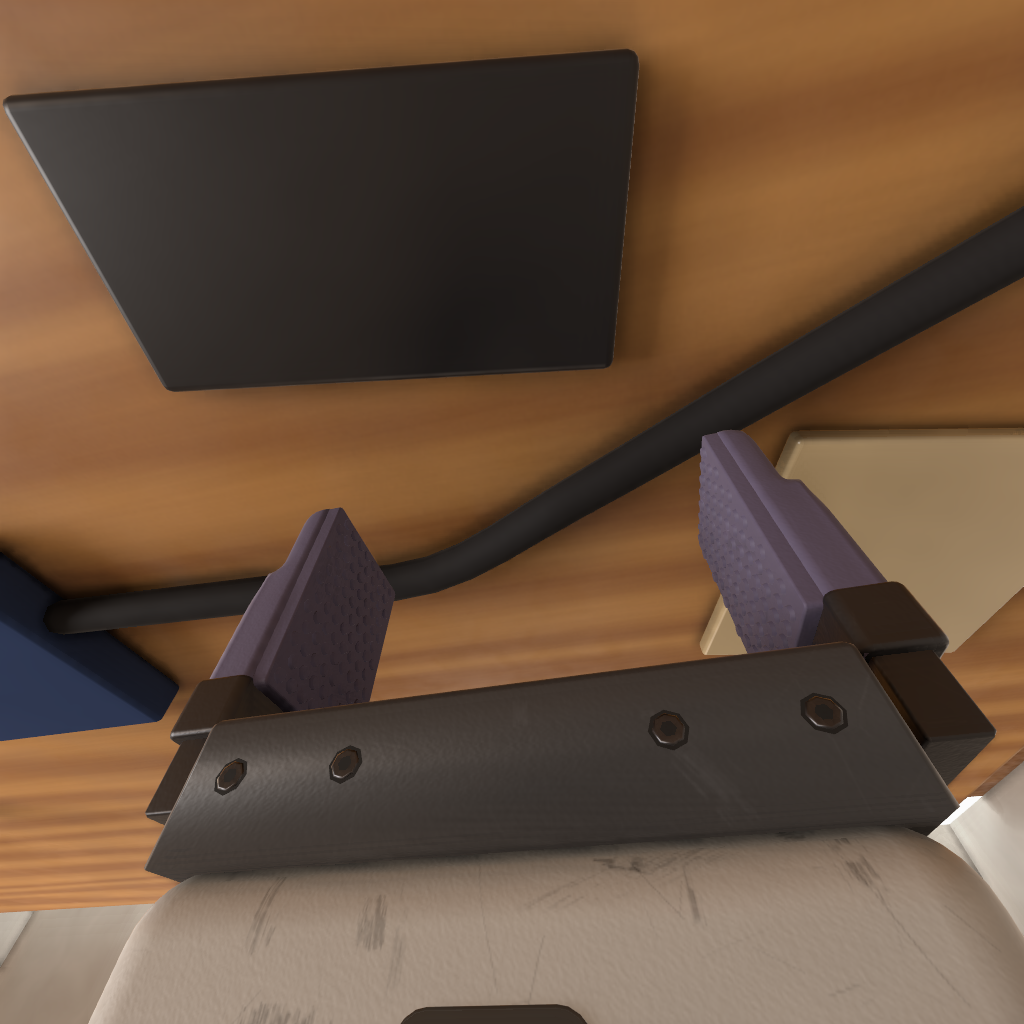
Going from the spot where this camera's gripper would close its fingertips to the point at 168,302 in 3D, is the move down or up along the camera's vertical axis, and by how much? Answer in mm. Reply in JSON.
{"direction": "up", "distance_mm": 61}

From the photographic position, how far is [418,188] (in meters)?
0.111

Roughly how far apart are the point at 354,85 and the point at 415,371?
0.209 ft

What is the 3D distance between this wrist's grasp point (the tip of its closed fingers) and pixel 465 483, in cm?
5.3

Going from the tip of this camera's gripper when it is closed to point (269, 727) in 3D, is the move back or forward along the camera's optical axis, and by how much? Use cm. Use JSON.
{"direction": "back", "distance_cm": 6.1}

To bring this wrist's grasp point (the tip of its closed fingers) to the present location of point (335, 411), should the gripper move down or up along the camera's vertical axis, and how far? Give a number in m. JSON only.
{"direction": "up", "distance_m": 0.038}

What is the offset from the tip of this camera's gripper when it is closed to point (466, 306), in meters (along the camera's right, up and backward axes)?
(-0.017, 0.060, 0.003)

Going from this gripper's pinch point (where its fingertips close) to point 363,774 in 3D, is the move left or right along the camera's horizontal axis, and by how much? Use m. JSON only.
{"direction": "left", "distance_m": 0.024}

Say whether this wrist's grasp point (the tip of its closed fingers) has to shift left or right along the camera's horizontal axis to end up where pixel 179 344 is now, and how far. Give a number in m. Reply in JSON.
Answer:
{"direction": "left", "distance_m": 0.101}

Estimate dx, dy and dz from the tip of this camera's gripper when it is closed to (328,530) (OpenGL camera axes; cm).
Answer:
(-5.1, -0.1, 1.2)

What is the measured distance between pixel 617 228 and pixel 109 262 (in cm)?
13.1

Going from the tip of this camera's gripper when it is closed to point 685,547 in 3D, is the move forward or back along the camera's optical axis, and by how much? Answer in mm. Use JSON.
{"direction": "forward", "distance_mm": 69}

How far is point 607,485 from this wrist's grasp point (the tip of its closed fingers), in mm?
42

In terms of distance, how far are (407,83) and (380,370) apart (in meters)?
0.066

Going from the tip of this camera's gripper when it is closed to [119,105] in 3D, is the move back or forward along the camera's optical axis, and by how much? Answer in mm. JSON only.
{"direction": "back", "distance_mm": 30}

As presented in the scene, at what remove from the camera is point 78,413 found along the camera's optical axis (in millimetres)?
158

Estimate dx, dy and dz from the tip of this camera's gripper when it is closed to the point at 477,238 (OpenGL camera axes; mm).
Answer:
(-13, 73, 14)

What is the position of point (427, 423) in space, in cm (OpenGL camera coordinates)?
(-2.9, 3.1, -16.1)

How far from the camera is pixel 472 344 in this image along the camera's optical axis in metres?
0.135

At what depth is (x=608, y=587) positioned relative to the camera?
0.217 m
